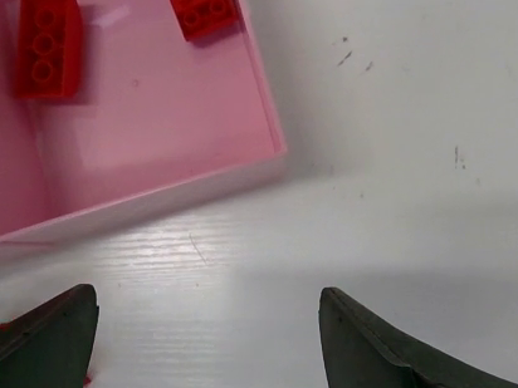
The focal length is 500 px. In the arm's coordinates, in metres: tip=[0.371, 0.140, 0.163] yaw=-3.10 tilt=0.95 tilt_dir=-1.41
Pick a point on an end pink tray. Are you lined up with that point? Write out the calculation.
End pink tray: at (145, 116)
Where the gripper would land, going straight down: (257, 283)
Offset right in the picture ≈ -0.067 m
Offset up in the picture ≈ 0.101 m
Picture right, in the arm's axes = (cos(yaw), sin(yaw)) = (cos(-3.10), sin(-3.10)) = (-0.999, -0.042)
Picture up, in the arm's axes = (-sin(yaw), cos(yaw)) = (0.042, -0.999)
Move = offset right × picture right + offset up × picture up = -0.067 × (-0.999, -0.042) + 0.101 × (0.042, -0.999) = (0.071, -0.098) m
Target = tip + move = (0.371, 0.140) + (0.071, -0.098) = (0.442, 0.042) m
Distance to move = √(0.071² + (-0.098)²) = 0.121 m
Lined up (within 0.02 m)? 0.121 ≥ 0.02, so no
